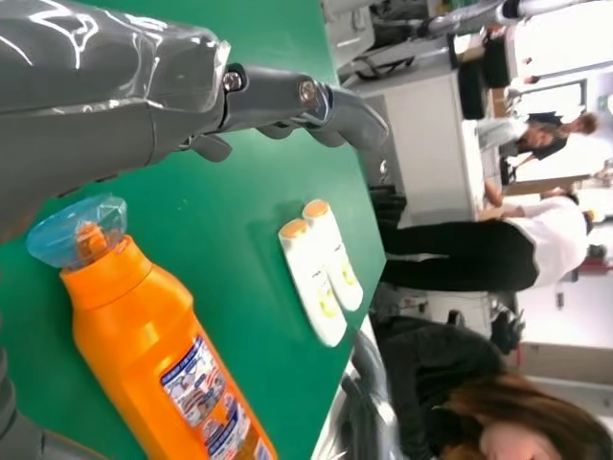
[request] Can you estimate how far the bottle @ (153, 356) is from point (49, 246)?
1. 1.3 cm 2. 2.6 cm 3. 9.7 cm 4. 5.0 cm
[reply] 3
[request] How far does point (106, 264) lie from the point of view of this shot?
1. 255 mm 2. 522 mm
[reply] 1
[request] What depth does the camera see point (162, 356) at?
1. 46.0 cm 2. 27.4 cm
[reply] 2
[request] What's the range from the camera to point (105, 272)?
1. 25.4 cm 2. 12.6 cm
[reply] 1
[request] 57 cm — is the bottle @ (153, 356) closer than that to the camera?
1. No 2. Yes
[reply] 2
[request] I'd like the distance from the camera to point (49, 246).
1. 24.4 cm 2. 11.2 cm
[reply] 1
